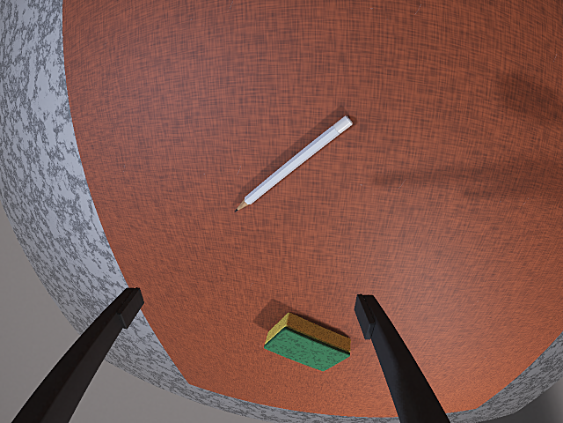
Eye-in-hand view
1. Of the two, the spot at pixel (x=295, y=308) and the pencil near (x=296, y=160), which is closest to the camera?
The spot at pixel (x=295, y=308) and the pencil near (x=296, y=160) differ in depth, and the closer of them is the pencil near (x=296, y=160).
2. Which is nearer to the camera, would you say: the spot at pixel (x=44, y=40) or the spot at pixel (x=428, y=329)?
Between the spot at pixel (x=44, y=40) and the spot at pixel (x=428, y=329), the lens is nearest to the spot at pixel (x=428, y=329).
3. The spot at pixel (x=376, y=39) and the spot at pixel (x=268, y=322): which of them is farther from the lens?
Measured from the camera, the farther of the spot at pixel (x=376, y=39) and the spot at pixel (x=268, y=322) is the spot at pixel (x=268, y=322).
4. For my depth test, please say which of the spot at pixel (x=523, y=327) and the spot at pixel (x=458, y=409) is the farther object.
Between the spot at pixel (x=523, y=327) and the spot at pixel (x=458, y=409), the more distant from the lens is the spot at pixel (x=458, y=409).
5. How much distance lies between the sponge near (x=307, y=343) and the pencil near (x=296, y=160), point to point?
As the crow flies, the sponge near (x=307, y=343) to the pencil near (x=296, y=160) is 239 mm.
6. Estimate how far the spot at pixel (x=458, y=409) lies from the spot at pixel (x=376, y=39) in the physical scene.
The spot at pixel (x=376, y=39) and the spot at pixel (x=458, y=409) sit about 871 mm from each other.
